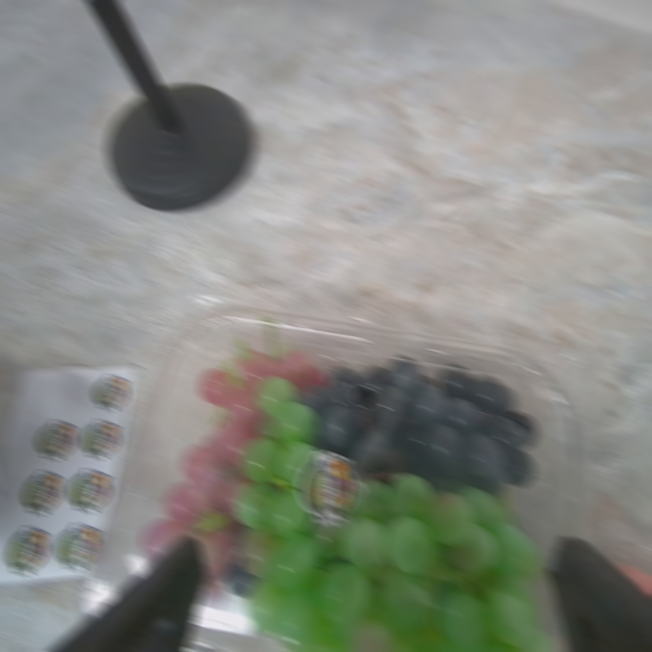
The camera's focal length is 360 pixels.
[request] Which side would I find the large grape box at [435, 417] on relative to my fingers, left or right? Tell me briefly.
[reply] My answer: right.
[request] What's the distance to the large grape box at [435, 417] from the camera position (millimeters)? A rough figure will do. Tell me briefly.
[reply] Roughly 177 mm from the viewpoint.
